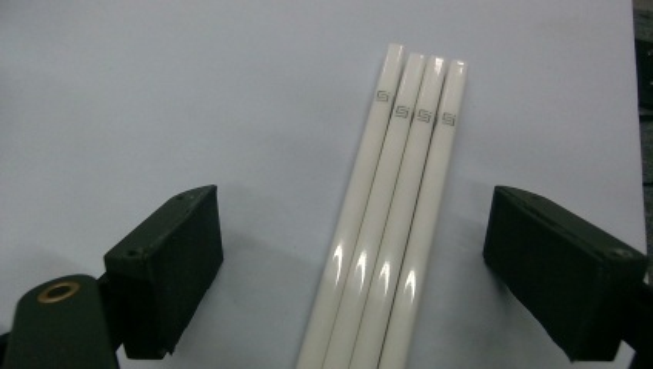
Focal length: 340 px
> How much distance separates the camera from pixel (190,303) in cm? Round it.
7cm
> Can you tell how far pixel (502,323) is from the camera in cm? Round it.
9cm
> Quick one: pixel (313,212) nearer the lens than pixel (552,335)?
nope
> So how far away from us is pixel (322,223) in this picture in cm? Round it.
11cm
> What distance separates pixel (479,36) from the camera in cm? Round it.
15cm
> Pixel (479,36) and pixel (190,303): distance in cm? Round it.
15cm
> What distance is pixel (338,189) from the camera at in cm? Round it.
11cm
